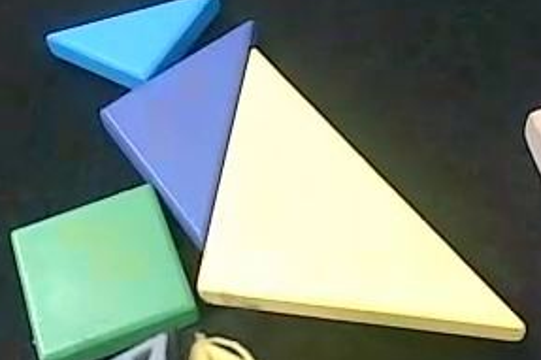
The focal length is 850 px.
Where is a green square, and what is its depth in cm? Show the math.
Location: (104, 300)
Endpoints: (26, 306), (177, 252)
Apparent size = √((177 − 26)² + (306 − 252)²) = 160 px
Actual size ≈ 3.4 cm
Depth = focal length × actual size / apparent size = 850 × 3.4 / 160 = 18.1 cm
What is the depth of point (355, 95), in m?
0.20
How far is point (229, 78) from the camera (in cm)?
20.3
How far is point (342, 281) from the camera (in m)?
0.17
